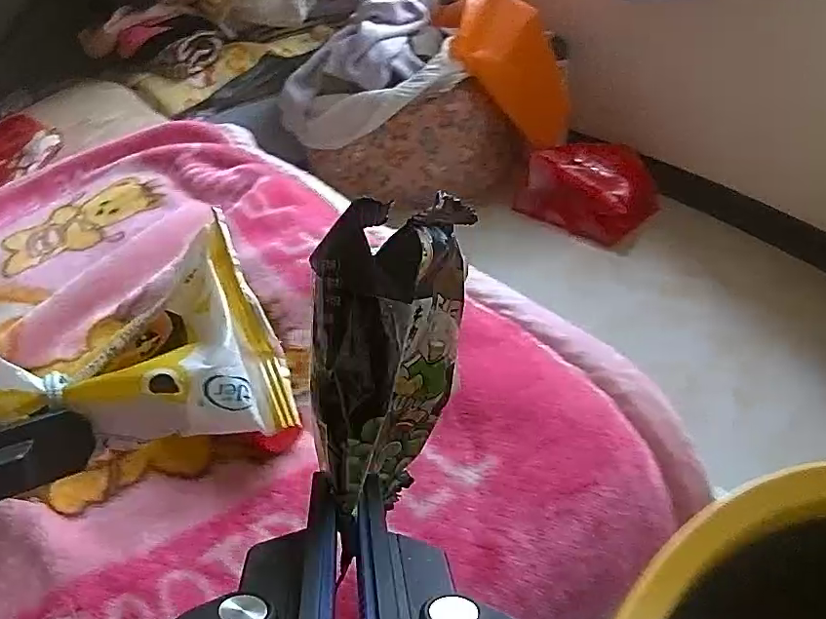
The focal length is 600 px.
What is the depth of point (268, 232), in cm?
49.1
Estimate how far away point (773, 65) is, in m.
0.966
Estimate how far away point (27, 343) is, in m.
0.425
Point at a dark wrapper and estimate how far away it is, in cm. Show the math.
Location: (389, 369)
Edges: (312, 346), (456, 364)
Apparent size = sqrt((456 - 312)^2 + (364 - 346)^2) = 145 px
True size: about 2.8 cm
Distance = focal length * true size / apparent size = 600 * 2.8 / 145 = 11.6 cm
